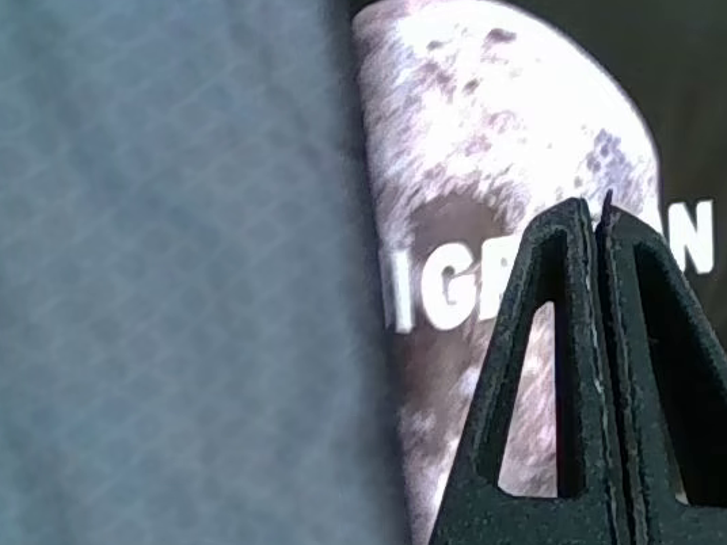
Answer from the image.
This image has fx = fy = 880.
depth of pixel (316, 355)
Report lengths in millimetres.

Roughly 211 mm from the viewpoint.

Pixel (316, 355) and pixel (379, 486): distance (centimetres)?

I get 3.7 cm.

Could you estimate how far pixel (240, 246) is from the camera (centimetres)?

Close to 20.3 cm.

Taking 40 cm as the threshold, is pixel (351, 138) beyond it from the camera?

No

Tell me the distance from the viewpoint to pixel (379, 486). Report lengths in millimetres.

It's about 219 mm away.

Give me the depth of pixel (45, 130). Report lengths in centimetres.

Looks like 18.7 cm.

